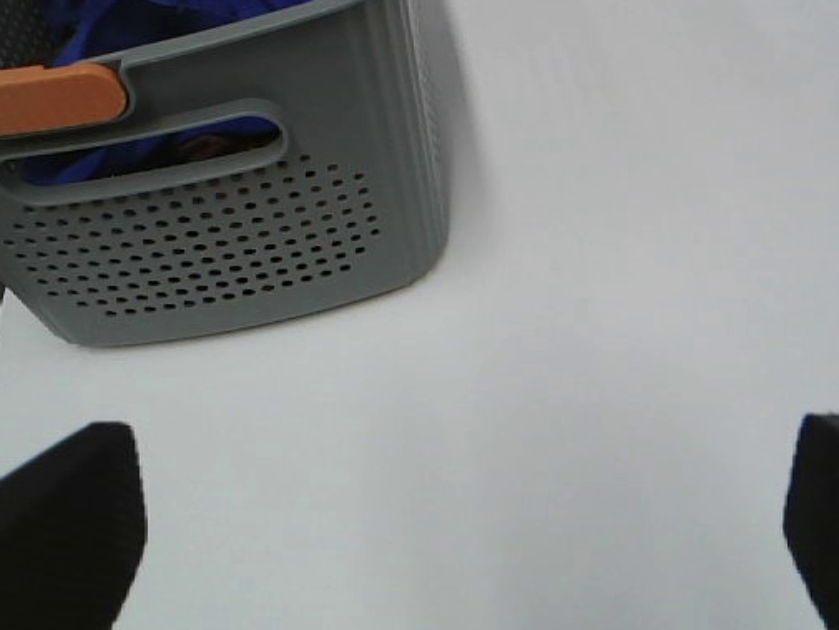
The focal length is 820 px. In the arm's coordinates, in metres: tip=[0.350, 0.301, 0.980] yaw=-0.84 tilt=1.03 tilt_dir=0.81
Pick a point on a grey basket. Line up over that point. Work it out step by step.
Grey basket: pixel (221, 231)
Going straight down, the gripper lands: below the picture
Gap right in the picture ~ -0.132 m
Gap up in the picture ~ 0.200 m
Picture right, in the arm's axes = (cos(yaw), sin(yaw)) = (cos(-0.84), sin(-0.84)) = (0.667, -0.745)
Picture up, in the arm's axes = (-sin(yaw), cos(yaw)) = (0.745, 0.667)
Move = gap right * picture right + gap up * picture up = -0.132 * (0.667, -0.745) + 0.200 * (0.745, 0.667) = (0.061, 0.232) m
New position = tip + move = (0.350, 0.301) + (0.061, 0.232) = (0.411, 0.533) m
Length of the move = sqrt(0.061**2 + 0.232**2) = 0.240 m
Lined up already (within 0.02 m)? 0.240 >= 0.02, so no
